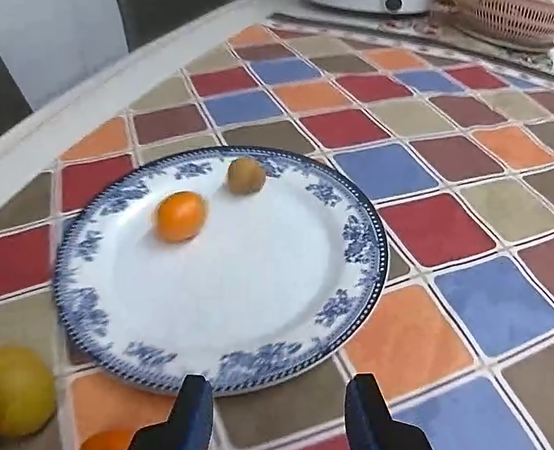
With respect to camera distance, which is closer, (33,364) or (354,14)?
(33,364)

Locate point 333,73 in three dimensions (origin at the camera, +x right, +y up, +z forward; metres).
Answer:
(0.067, 0.182, 0.528)

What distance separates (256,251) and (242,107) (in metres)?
0.214

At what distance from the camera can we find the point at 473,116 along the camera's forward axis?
451 mm

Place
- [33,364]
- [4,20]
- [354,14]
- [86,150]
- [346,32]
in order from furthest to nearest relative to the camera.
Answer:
[4,20]
[354,14]
[346,32]
[86,150]
[33,364]

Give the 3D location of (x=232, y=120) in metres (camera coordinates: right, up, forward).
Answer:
(-0.043, 0.103, 0.444)

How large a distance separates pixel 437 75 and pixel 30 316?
0.513m

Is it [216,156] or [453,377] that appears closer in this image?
[453,377]

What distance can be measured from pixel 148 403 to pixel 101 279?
0.312 feet

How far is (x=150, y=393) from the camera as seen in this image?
0.227m

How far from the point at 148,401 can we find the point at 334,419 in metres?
0.097

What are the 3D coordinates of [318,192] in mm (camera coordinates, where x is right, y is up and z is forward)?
(30, 24, 336)

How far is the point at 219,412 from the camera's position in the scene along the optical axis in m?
0.219

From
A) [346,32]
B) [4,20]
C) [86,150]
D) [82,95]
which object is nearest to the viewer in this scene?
[86,150]

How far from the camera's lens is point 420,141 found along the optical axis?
40.9 cm

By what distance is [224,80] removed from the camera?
20.49 inches

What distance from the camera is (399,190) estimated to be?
1.158ft

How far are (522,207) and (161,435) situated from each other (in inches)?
13.43

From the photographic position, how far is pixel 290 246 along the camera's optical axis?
0.304 m

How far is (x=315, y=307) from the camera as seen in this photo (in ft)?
0.852

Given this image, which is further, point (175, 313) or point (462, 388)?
point (175, 313)

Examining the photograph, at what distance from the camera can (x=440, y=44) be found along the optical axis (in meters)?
0.628

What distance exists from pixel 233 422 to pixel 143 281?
0.370 ft
